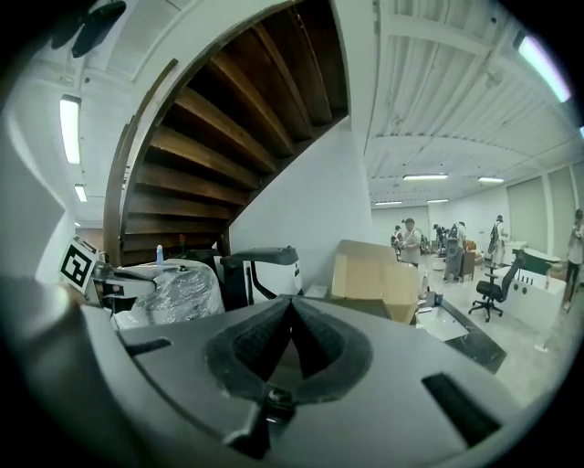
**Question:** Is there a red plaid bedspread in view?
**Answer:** Nope.

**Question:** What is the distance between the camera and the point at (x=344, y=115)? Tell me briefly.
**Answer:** Depth: 120 cm.

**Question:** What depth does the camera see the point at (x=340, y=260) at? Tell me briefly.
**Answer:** Depth: 82 cm.

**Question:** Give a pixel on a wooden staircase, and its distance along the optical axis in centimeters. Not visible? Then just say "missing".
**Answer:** (x=229, y=138), 82 cm

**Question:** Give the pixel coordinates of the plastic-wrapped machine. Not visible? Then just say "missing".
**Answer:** (x=178, y=293)

